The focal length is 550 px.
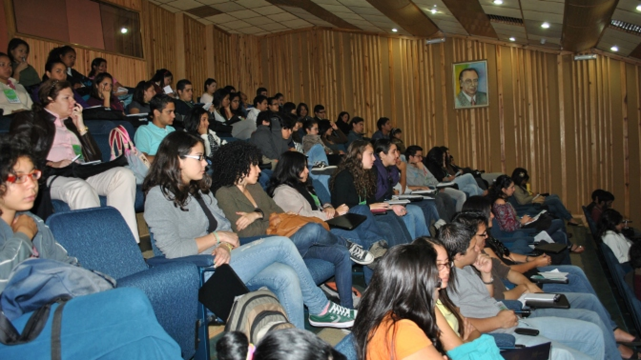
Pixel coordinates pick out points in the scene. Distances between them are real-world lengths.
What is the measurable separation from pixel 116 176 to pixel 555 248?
146 inches

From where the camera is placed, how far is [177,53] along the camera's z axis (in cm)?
898

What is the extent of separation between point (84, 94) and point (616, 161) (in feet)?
26.9

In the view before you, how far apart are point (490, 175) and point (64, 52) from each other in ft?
22.3

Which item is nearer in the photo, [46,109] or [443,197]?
[46,109]

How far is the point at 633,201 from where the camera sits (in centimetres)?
911

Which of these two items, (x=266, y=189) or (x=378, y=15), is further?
(x=378, y=15)

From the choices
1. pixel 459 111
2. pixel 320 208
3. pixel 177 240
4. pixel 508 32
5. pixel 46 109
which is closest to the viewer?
pixel 177 240

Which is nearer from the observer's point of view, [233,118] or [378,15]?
[233,118]

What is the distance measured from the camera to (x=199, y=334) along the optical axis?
2314 millimetres

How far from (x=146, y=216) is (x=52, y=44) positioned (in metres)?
5.12

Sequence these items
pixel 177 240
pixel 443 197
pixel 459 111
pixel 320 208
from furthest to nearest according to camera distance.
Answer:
pixel 459 111 > pixel 443 197 > pixel 320 208 > pixel 177 240

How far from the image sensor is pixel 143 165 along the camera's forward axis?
3.72m

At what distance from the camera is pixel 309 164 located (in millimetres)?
6062

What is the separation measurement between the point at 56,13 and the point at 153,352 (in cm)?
653

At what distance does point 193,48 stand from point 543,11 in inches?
218

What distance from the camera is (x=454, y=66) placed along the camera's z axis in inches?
393

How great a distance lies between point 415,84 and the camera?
409 inches

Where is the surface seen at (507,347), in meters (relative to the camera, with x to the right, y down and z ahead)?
(0.84, 0.75, 2.45)

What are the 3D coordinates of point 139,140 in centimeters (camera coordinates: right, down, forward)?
(-141, -31, 427)

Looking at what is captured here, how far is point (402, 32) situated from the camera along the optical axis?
9992mm

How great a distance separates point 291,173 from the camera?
407 centimetres

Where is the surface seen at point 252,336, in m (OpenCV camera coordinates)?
(-0.23, 0.53, 1.87)
